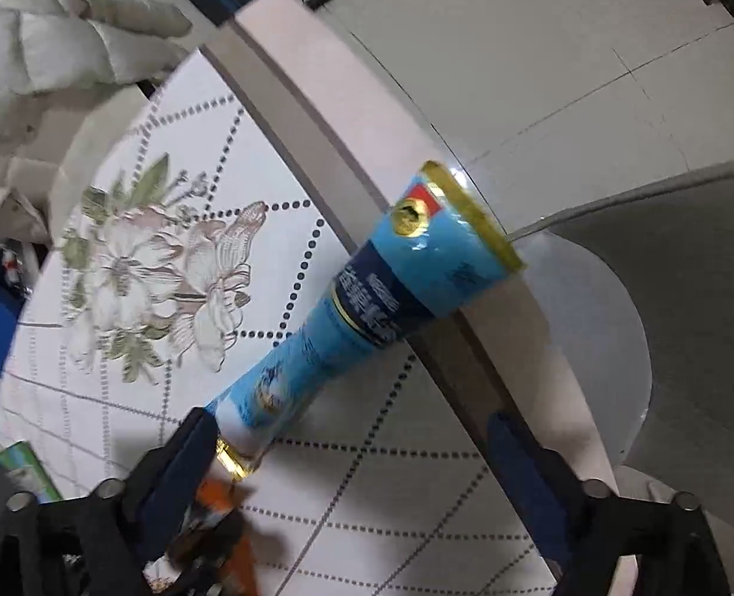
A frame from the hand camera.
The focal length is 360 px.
1. Distance of the surface at (260, 151) from the lens? Give it in cm. Return JSON.
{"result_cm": 14.9}
2. Which of these is closer to the viewer: the surface at (140, 56) or the surface at (460, 38)? Return JSON.
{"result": "surface at (140, 56)"}
3. What's farther from the viewpoint: the surface at (148, 306) or the surface at (532, 195)? Return JSON.
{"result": "surface at (532, 195)"}
4. Is the surface at (139, 241) or the surface at (123, 465) the nearer one? Return JSON.
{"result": "surface at (139, 241)"}
5. What's the spatial distance between the surface at (148, 306) and the surface at (532, 195)? Give it in cm. Return JSON.
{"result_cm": 79.4}
6. Distance of the surface at (139, 241) relative to the surface at (460, 38)? Give it in cm. Return JSON.
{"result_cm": 88.2}
7. Say how far the surface at (123, 465) is from the surface at (260, 151). Give it in cm. Return JSON.
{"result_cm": 25.0}
